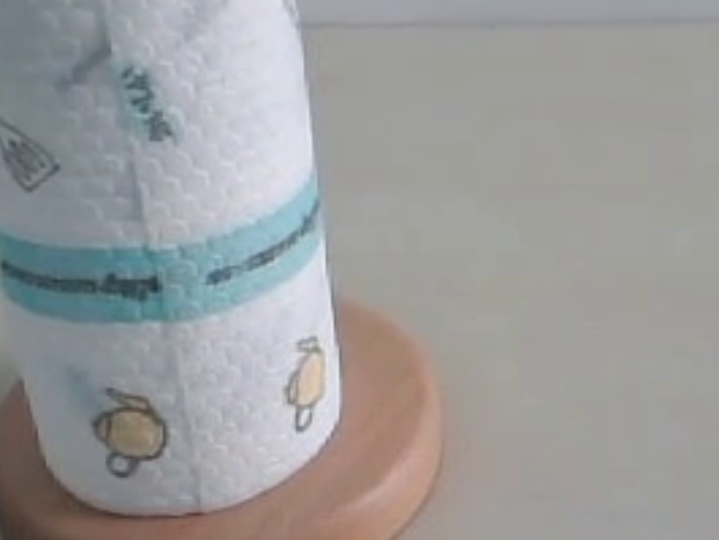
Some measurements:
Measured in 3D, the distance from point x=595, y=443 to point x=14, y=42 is 201 millimetres.
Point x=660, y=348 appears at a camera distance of 435 millimetres.
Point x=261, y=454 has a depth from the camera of 354 millimetres.
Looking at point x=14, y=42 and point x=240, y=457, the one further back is point x=240, y=457.
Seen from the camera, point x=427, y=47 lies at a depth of 654 millimetres.
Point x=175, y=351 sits 331 millimetres from the camera.
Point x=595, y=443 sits 397 millimetres from the camera.
